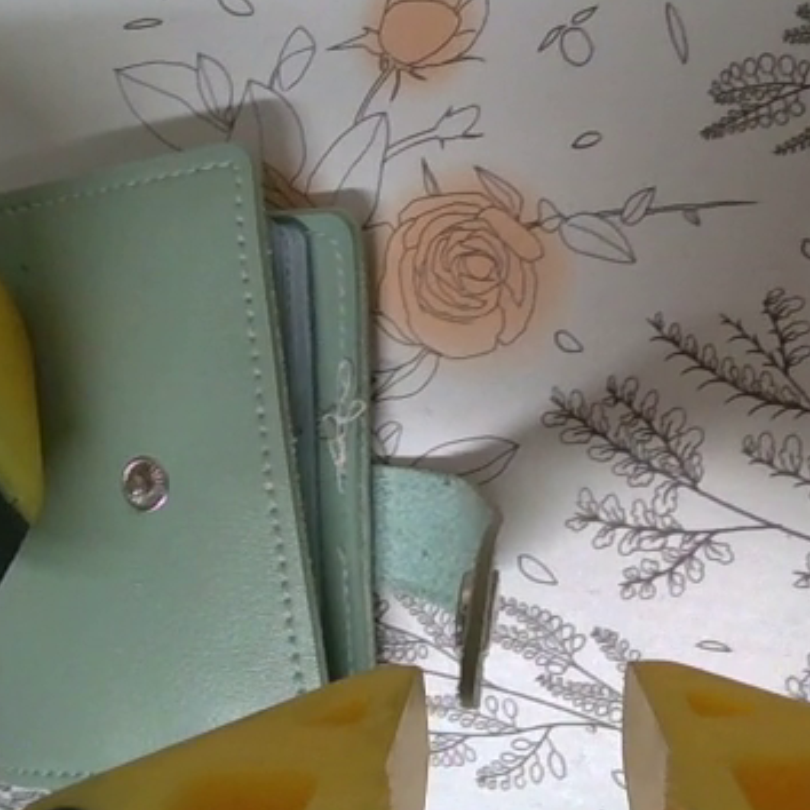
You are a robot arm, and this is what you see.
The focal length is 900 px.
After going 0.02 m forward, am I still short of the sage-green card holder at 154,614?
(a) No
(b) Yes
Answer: (b)
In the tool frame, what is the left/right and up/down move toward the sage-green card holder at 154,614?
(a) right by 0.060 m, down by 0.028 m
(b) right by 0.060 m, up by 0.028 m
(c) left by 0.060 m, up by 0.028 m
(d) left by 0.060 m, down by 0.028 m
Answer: (d)
